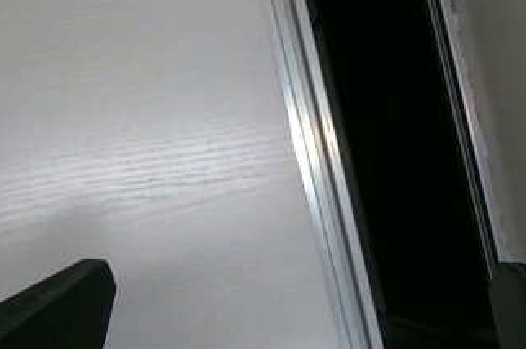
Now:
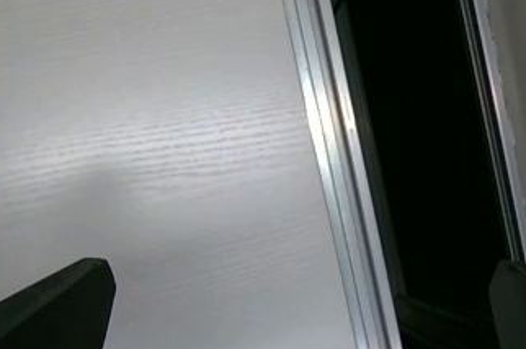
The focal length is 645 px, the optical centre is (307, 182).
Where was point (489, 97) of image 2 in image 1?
[461, 110]
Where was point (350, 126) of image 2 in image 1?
[330, 139]
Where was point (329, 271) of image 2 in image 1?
[313, 277]
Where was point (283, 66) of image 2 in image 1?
[266, 79]
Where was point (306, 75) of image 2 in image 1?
[288, 90]
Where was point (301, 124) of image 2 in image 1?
[284, 135]
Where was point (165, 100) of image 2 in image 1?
[155, 113]
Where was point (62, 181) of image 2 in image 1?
[55, 191]
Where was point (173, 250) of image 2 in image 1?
[163, 257]
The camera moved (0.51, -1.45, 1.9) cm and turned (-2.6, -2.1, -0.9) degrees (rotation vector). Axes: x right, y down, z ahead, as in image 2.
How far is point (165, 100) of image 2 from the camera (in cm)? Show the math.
In image 1: (155, 113)
Lens distortion: small
With the camera's turn undone = (155, 113) rotated by (2.6, 2.1, 0.9) degrees = (180, 82)
Parallax in y = 82 - 100 = -18 px
Pixels from centre = 82 - 182 = -100 px
Depth = (focal length * move down - pixels from centre * move ahead) / parallax = (645 * (-1.45) - (-100) * 1.9) / (-18) = (-935.25 - (-190)) / (-18) = -745.25 / (-18) = 41.4 cm
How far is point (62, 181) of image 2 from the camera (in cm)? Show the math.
In image 1: (55, 191)
Lens distortion: small
With the camera's turn undone = (55, 191) rotated by (2.6, 2.1, 0.9) degrees = (82, 158)
Parallax in y = 158 - 181 = -23 px
Pixels from centre = 158 - 182 = -24 px
Depth = (focal length * move down - pixels from centre * move ahead) / parallax = (645 * (-1.45) - (-24) * 1.9) / (-23) = (-935.25 - (-45.6)) / (-23) = -889.65 / (-23) = 38.7 cm
